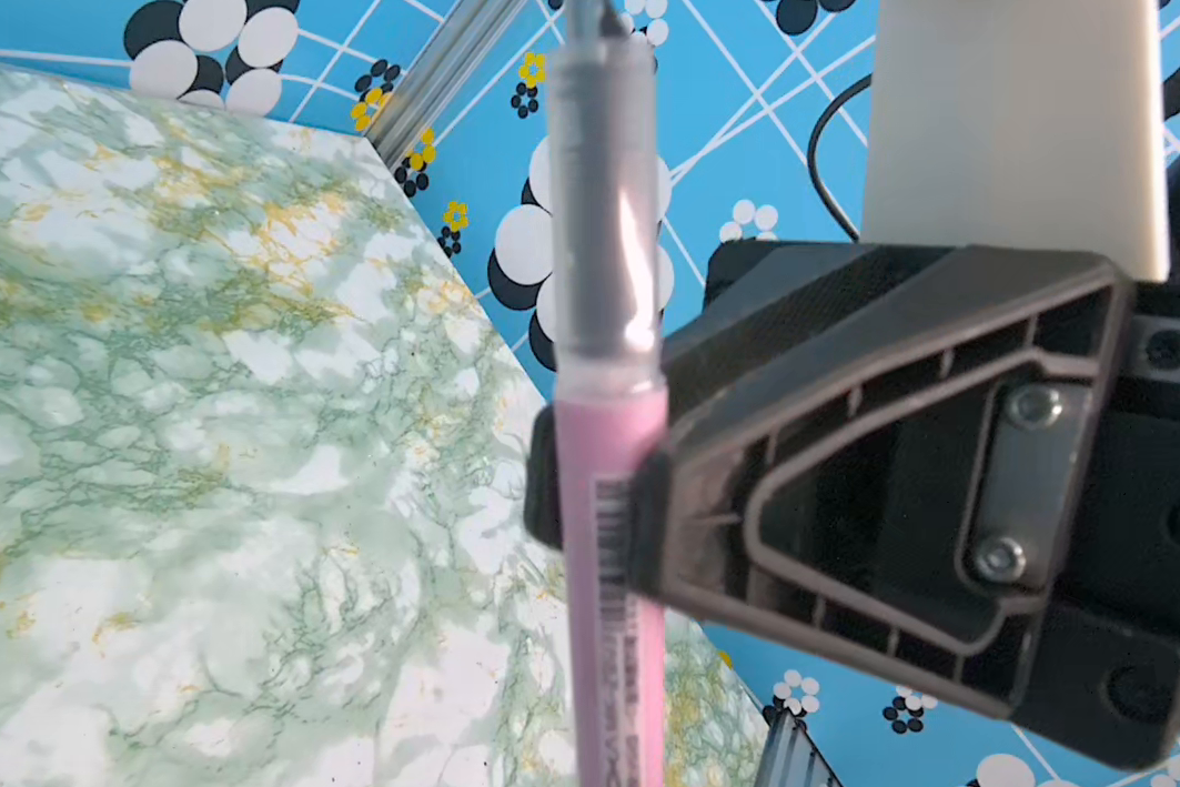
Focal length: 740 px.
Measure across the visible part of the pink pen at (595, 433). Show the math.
Real size ~ 1.1 cm
Edge pixels: (555, 435), (664, 432)
Size in pixels = sqrt((664 - 555)**2 + (435 - 432)**2) = 109 px
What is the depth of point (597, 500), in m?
0.076
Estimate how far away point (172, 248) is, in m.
0.491
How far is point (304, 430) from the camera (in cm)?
49.0
